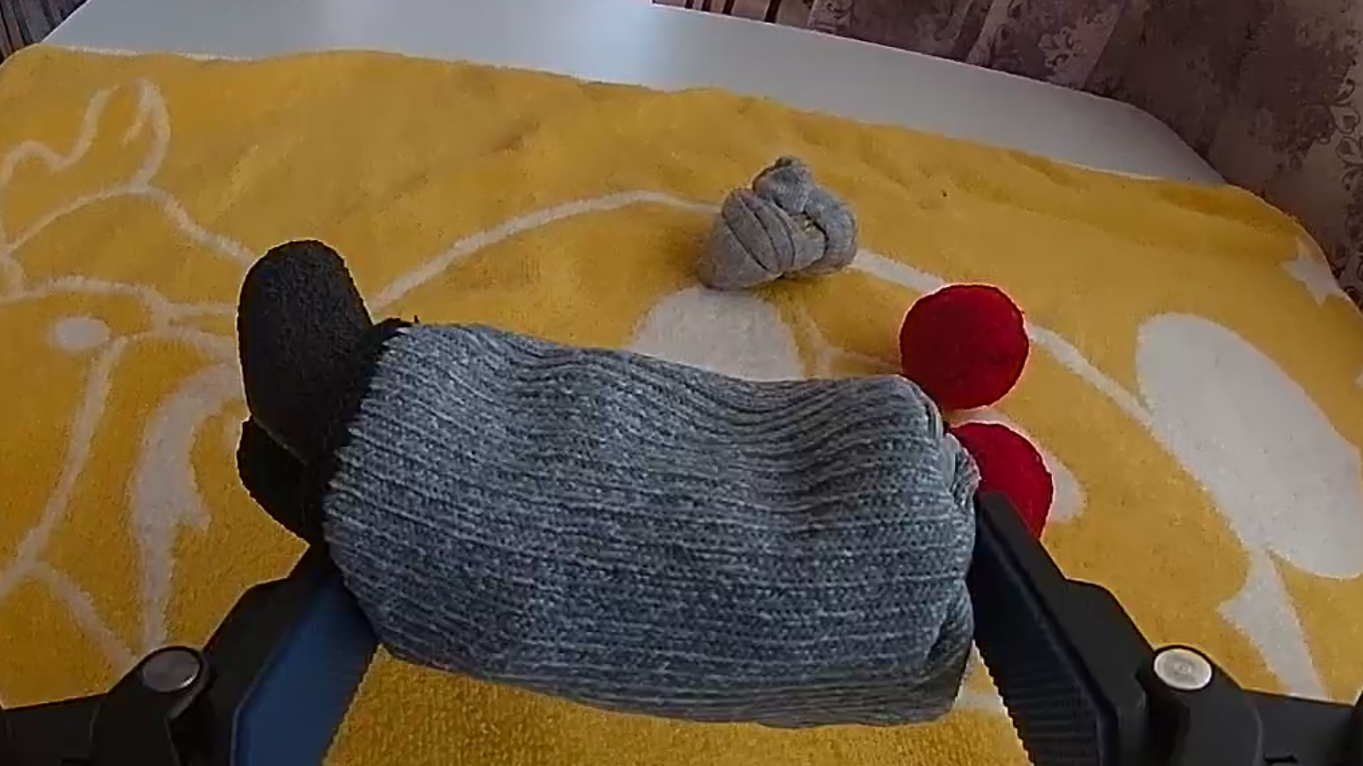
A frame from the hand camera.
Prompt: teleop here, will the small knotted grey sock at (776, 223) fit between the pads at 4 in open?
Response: yes

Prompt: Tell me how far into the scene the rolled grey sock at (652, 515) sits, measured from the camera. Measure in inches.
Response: 3.4 in

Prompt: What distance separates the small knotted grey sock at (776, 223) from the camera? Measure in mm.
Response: 262 mm

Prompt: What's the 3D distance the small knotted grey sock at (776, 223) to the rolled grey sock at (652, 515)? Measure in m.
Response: 0.183 m

